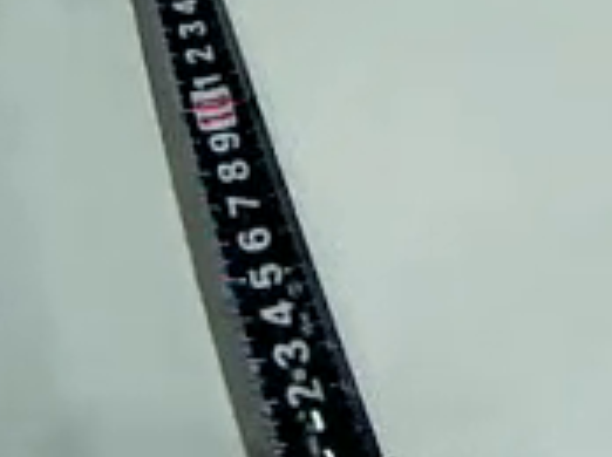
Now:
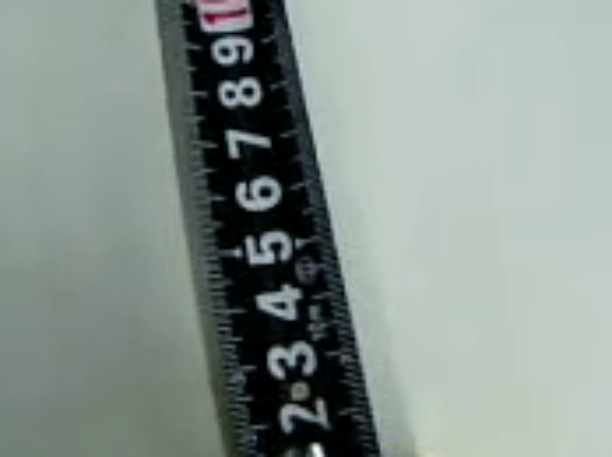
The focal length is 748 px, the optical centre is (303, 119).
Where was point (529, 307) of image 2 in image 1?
[448, 286]
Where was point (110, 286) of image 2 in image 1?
[127, 297]
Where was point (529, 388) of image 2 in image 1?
[457, 344]
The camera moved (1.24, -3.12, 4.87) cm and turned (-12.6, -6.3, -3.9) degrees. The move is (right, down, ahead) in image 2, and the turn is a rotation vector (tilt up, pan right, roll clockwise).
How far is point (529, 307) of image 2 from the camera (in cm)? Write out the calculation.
In image 1: (448, 286)
Lens distortion: too large to triangulate
Depth: about 13.6 cm
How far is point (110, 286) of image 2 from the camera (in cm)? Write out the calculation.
In image 1: (127, 297)
Lens distortion: too large to triangulate
Depth: about 14.0 cm
